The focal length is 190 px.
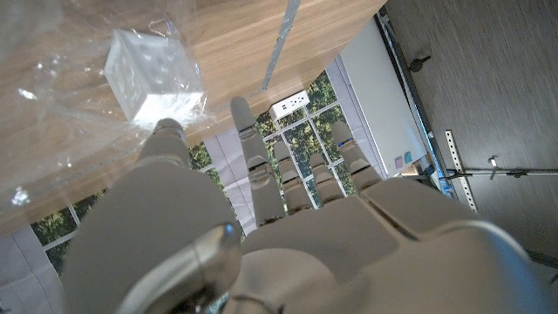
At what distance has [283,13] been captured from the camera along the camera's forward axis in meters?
0.230

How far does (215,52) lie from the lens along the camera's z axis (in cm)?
23.8

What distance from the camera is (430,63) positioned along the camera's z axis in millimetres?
1374

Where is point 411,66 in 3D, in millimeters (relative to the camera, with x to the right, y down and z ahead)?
(1049, -675, 1493)

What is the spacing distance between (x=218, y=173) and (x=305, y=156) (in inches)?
13.24

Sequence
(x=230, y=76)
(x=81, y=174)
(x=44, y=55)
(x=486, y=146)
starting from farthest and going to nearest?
1. (x=486, y=146)
2. (x=81, y=174)
3. (x=230, y=76)
4. (x=44, y=55)

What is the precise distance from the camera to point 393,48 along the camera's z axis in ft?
5.098

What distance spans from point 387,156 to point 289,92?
52.66 inches

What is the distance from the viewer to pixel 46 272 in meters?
0.604

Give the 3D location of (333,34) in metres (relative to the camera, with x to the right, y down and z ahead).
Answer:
(0.110, -0.219, 0.362)

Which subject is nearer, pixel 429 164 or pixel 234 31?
pixel 234 31

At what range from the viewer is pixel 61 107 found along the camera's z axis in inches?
7.76

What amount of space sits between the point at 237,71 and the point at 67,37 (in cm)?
20.2

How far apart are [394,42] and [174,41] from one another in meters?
1.858

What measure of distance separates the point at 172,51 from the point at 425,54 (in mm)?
1777

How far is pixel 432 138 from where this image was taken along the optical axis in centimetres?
159.7

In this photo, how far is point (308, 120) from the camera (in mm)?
773

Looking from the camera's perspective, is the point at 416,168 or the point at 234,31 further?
the point at 416,168

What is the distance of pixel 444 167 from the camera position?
161.5cm

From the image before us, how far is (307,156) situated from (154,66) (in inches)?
25.35

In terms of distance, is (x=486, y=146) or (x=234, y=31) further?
(x=486, y=146)

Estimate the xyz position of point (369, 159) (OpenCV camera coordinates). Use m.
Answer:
(0.384, -0.011, 0.789)

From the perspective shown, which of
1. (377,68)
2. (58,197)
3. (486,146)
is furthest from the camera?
(377,68)
